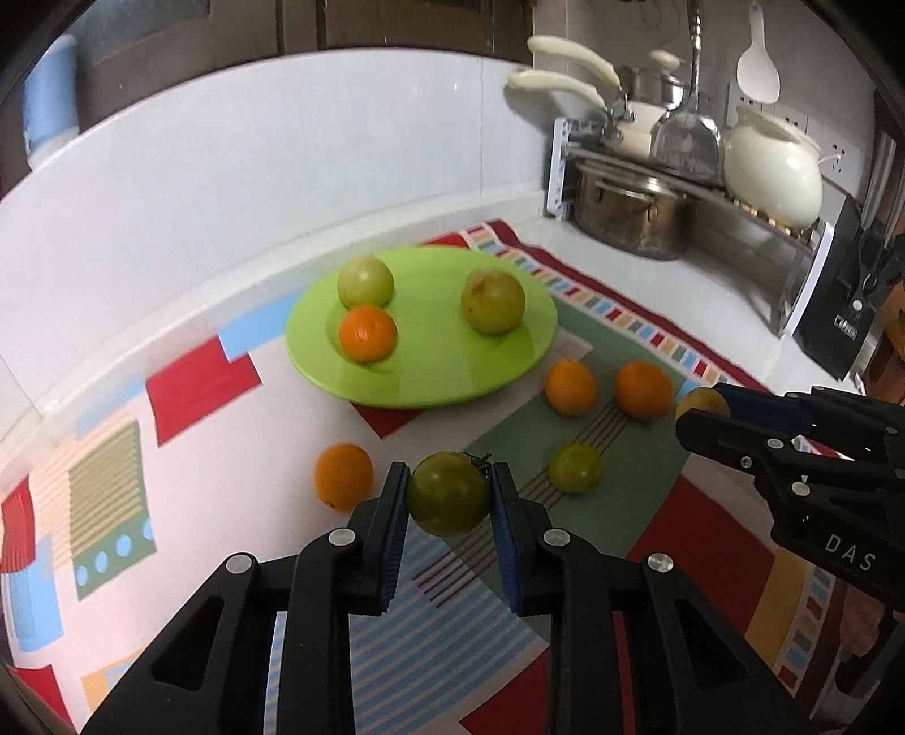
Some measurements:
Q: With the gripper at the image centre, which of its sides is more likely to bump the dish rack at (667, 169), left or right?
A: Right.
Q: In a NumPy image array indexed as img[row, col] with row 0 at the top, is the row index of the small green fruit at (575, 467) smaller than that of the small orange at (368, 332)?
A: No.
